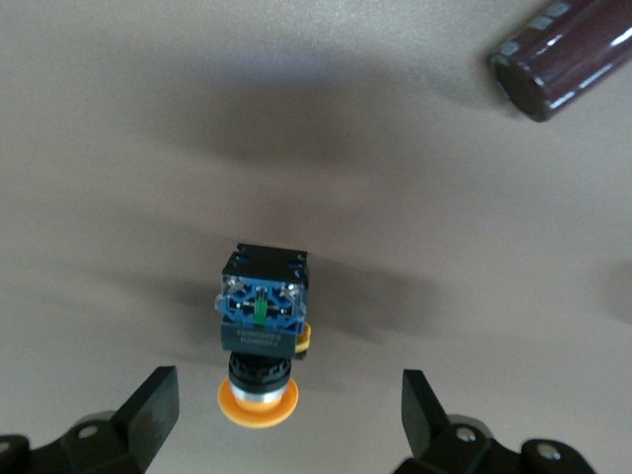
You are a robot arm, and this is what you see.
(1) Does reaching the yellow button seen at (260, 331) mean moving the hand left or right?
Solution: left
